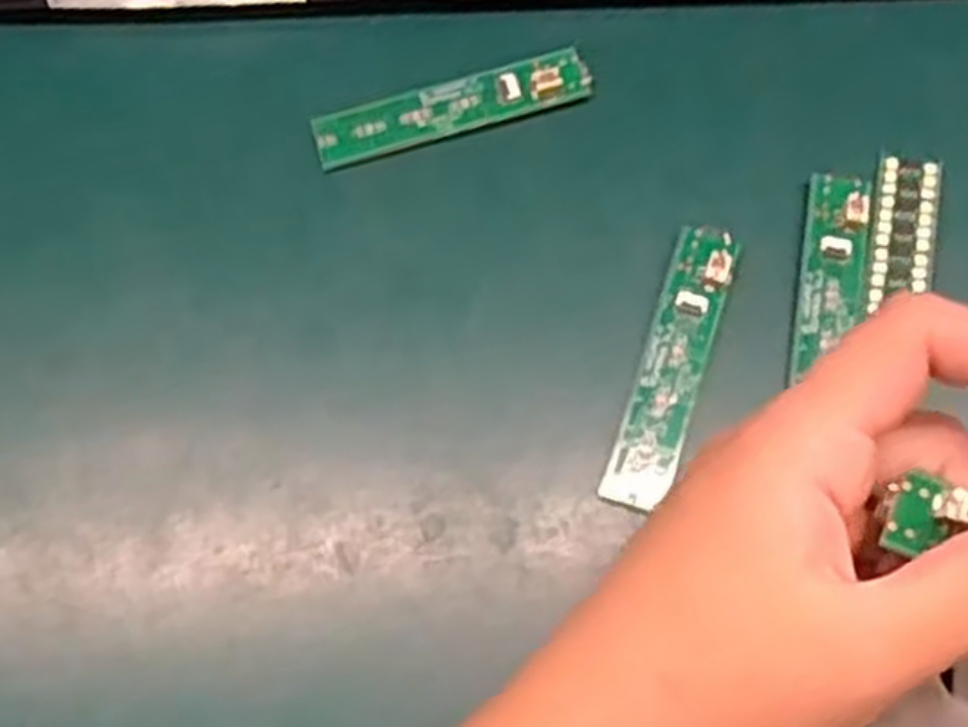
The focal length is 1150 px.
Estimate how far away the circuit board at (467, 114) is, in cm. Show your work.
Opposite edges: (315, 148), (590, 70)
Physical span ≈ 8.5 cm
Apparent span = √((590 - 315)² + (148 - 70)²) = 286 px
Depth = focal length · physical span / apparent span = 1150 · 8.5 / 286 = 34.2 cm
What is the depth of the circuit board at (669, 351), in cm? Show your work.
Opposite edges: (716, 228), (629, 508)
Physical span ≈ 8.0 cm
Apparent span = √((716 - 629)² + (508 - 228)²) = 293 px
Depth = focal length · physical span / apparent span = 1150 · 8.0 / 293 = 31.4 cm
